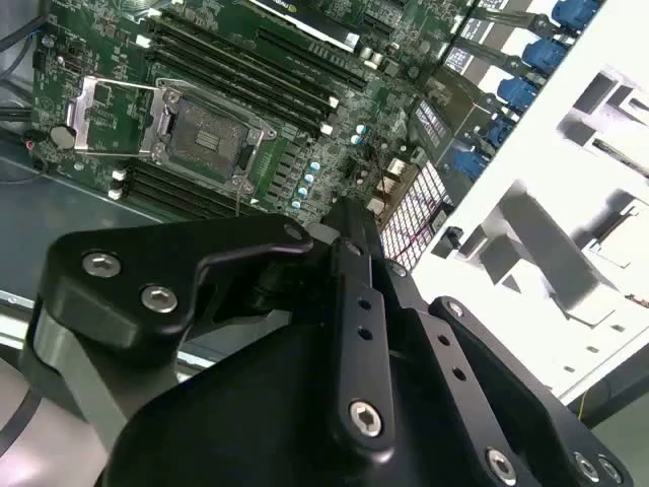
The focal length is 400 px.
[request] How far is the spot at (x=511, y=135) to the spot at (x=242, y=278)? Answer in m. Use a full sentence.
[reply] The Euclidean distance from the spot at (x=511, y=135) to the spot at (x=242, y=278) measures 0.144 m.
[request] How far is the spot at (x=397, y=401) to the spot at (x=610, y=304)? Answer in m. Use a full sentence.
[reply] The Euclidean distance from the spot at (x=397, y=401) to the spot at (x=610, y=304) measures 0.253 m.
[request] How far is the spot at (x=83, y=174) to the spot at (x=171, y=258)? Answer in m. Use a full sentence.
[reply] The Euclidean distance from the spot at (x=83, y=174) to the spot at (x=171, y=258) measures 0.346 m.
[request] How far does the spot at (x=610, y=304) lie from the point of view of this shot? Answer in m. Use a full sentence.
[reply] Judging by eye, the spot at (x=610, y=304) is 0.261 m from the camera.
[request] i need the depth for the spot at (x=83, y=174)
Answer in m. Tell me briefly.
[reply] The spot at (x=83, y=174) sits 0.364 m from the camera.
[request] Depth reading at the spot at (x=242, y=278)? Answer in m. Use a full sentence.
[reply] Measured from the camera, the spot at (x=242, y=278) is 0.101 m away.
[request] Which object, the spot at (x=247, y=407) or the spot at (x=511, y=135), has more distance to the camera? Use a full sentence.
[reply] In terms of distance to the camera, between the spot at (x=247, y=407) and the spot at (x=511, y=135) the larger belongs to the spot at (x=511, y=135).
